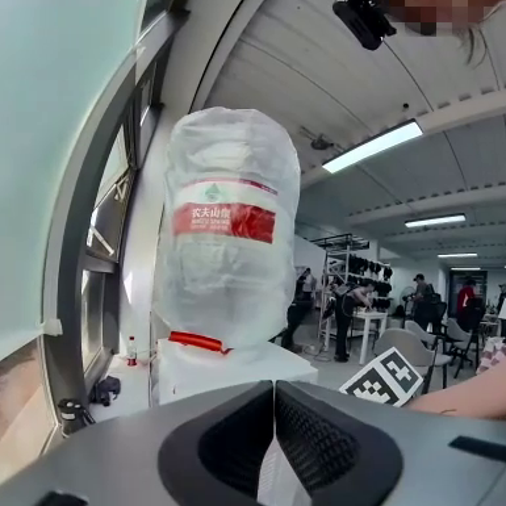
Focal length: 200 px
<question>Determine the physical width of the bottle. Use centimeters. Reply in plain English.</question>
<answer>I'd estimate 24.5 centimetres.</answer>
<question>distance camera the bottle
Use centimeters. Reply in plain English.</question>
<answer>About 30.0 centimetres from the camera.</answer>
